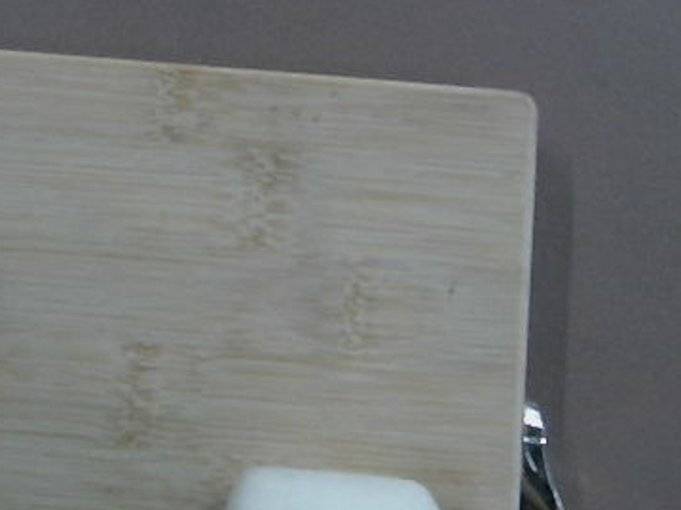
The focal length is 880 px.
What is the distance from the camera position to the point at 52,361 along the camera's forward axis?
16.2cm

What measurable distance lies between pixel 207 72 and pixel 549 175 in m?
0.075

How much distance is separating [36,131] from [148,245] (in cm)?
3.1

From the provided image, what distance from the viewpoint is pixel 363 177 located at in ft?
0.559

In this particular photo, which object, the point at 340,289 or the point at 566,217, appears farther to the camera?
the point at 566,217

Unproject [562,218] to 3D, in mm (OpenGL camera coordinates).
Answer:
(46, 8, -189)

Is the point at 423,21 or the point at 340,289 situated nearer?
the point at 340,289

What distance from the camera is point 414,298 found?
17.0 cm

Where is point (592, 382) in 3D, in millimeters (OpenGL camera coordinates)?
(51, -26, -187)

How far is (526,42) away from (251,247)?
0.076 m

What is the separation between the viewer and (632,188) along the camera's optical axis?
0.628 ft

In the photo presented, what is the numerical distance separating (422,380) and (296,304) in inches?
1.08

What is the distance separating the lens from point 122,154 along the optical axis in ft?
0.545

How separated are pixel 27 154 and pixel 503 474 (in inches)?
4.27

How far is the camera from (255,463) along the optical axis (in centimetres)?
16.5

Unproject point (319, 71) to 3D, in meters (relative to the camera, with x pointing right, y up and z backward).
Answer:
(-0.004, 0.039, -0.186)

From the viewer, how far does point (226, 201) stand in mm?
167

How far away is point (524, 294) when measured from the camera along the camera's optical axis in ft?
0.566

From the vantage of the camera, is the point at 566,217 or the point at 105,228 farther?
the point at 566,217

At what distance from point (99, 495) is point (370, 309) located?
61 millimetres

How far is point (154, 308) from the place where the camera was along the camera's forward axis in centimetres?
16.5
